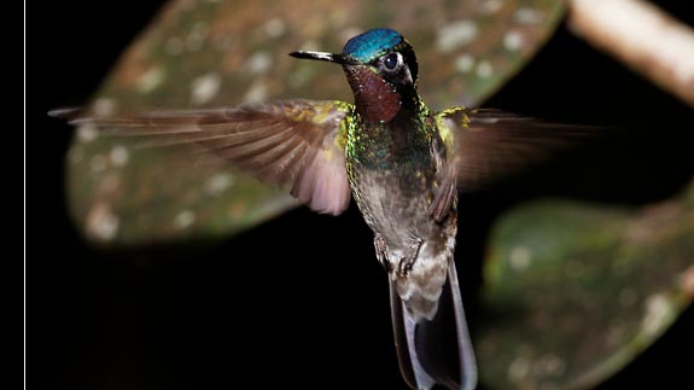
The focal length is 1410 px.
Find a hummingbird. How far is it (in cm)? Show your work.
Pixel: (379, 180)
Edge pixels: (53, 111), (477, 368)
Span in pixels = √((477 − 53)² + (368 − 111)²) = 496 px
Real span ≈ 10.9 cm
Distance from the camera = focal length × real span / span in pixels = 1410 × 10.9 / 496 = 31.0 cm
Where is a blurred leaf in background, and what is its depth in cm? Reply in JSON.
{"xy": [600, 283], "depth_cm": 37.6}
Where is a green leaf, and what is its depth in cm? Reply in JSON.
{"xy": [256, 65], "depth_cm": 36.1}
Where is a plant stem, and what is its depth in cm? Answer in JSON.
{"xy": [659, 47], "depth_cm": 36.9}
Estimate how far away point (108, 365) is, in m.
0.432
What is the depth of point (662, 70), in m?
0.368
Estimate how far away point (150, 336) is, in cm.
42.7
